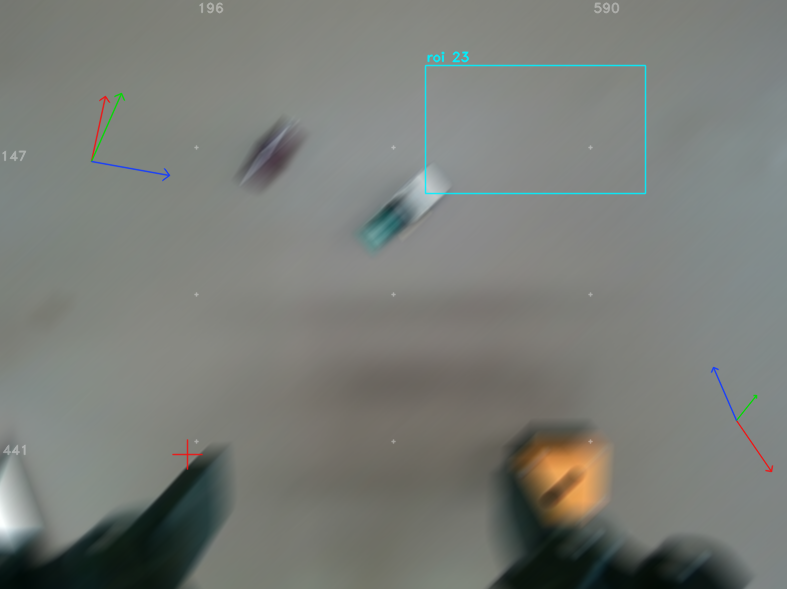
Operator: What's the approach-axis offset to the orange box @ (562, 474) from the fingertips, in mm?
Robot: about 324 millimeters
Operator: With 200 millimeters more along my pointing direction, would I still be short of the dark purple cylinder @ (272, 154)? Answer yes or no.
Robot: yes
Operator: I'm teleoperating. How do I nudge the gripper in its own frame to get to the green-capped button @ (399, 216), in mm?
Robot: right 18 millimeters, up 104 millimeters and forward 357 millimeters
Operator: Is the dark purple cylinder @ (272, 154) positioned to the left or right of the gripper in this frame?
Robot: left
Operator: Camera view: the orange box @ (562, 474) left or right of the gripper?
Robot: right
